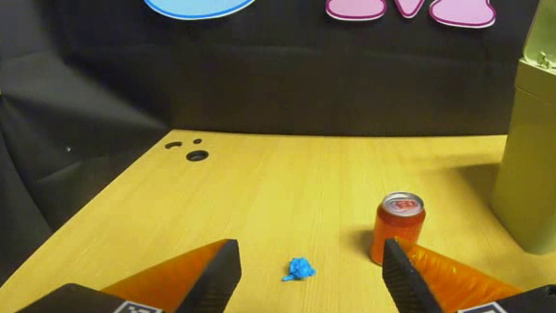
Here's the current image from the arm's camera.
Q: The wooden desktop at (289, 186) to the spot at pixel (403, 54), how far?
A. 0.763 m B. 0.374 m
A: B
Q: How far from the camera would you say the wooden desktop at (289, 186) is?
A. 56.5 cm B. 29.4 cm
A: A
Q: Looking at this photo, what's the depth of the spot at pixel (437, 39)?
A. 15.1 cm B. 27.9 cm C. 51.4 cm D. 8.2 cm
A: C
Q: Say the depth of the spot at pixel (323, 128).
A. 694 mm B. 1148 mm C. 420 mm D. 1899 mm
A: A
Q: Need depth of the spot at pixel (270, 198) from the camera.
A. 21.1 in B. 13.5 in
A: A
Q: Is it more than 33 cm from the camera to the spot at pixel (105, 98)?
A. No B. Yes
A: B
